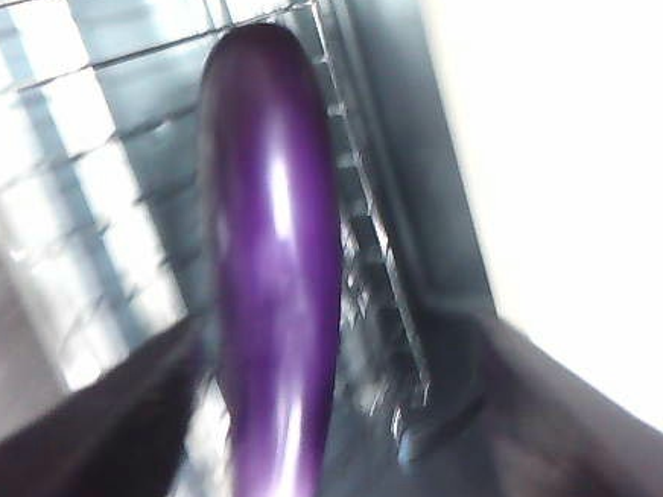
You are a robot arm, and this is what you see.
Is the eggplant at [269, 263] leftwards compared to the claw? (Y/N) Y
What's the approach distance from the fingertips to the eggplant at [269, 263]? The eggplant at [269, 263]: 8.8 cm.
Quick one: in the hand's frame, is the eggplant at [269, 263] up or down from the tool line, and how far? The gripper should go 3.4 cm down.
